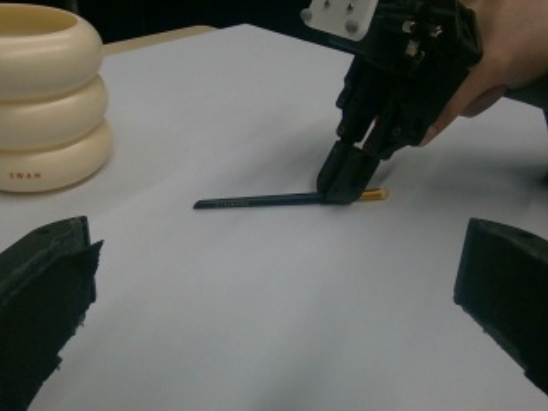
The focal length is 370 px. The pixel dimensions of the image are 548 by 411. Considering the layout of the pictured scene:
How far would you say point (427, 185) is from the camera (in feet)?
1.103

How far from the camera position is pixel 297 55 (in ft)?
1.861

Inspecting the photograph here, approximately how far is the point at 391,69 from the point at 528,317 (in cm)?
19.1

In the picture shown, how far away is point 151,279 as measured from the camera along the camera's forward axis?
20.7 cm

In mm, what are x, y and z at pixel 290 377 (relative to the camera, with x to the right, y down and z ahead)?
(7, 82, 179)

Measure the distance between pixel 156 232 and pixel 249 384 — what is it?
0.369 ft

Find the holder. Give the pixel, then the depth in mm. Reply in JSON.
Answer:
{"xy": [11, 95], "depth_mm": 194}

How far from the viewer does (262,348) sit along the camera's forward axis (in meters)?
0.188

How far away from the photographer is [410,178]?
34.0 cm

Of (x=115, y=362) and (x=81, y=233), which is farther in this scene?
(x=115, y=362)

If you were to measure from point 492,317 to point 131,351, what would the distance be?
15.2 cm

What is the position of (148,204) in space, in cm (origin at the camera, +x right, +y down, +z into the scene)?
(-8.9, -0.1, 25.5)

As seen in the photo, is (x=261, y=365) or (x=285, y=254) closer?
(x=261, y=365)

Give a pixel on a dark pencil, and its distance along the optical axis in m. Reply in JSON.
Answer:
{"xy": [264, 201], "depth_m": 0.275}

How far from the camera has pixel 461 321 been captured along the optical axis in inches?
8.87

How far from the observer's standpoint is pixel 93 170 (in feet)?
0.839

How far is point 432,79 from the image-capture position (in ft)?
0.726

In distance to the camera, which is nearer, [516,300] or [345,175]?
[516,300]

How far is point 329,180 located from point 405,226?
66 millimetres
